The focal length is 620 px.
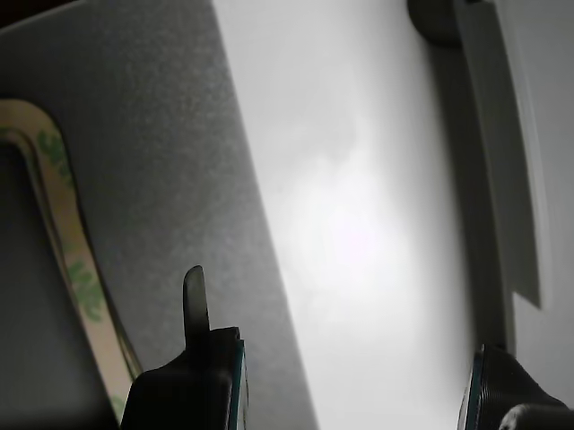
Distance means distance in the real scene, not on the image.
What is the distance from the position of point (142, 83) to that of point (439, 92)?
0.392ft

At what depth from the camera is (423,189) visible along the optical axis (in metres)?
0.26

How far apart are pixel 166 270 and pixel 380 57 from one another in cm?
12.0

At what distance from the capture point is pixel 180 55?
0.22m

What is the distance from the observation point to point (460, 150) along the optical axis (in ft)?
0.83

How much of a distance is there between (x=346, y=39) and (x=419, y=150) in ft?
0.18

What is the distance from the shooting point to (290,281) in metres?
0.25

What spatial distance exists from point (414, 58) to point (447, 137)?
36 mm

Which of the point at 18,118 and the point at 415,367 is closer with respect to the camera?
the point at 18,118

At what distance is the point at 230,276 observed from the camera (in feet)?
0.81

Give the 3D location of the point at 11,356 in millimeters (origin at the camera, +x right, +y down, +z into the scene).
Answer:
(-123, 55, 234)

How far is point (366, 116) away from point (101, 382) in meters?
0.15

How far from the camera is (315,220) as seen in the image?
9.81 inches

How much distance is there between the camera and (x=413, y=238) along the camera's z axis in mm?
260

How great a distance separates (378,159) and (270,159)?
0.144 feet

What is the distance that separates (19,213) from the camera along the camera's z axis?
0.22 meters

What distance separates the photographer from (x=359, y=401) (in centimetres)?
27.5

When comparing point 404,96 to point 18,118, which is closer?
point 18,118

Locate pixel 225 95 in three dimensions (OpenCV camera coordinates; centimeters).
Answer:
(-2.7, -5.1, 23.0)

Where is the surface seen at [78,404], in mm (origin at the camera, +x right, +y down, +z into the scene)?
(-95, 76, 242)
